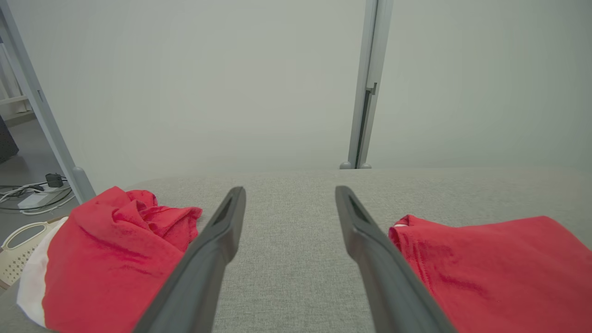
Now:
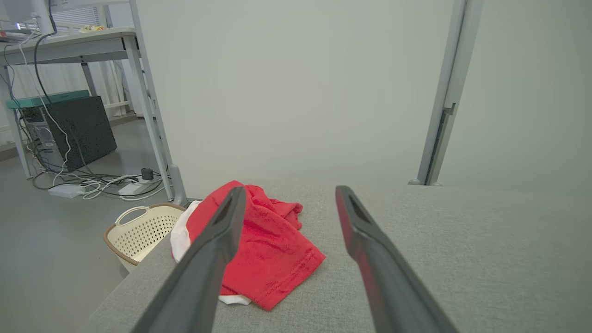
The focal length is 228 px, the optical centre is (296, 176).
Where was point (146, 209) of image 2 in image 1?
[44, 225]
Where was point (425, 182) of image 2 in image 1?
[356, 164]
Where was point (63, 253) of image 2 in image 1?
out of view
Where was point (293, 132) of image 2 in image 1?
[216, 121]
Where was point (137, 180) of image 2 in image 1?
[41, 189]
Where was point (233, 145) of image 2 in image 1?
[147, 140]
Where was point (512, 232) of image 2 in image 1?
[421, 214]
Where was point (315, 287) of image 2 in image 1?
hidden
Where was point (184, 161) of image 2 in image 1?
[89, 162]
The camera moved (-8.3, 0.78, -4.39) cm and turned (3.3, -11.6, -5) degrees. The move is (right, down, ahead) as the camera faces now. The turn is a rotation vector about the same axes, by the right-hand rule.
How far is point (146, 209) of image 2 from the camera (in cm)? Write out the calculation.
Same point in image 1: (44, 225)
Lens distortion: too large to triangulate
Depth: about 85.6 cm
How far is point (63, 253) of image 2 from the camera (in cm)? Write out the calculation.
Same point in image 1: out of view, so can't triangulate
Depth: about 86.7 cm
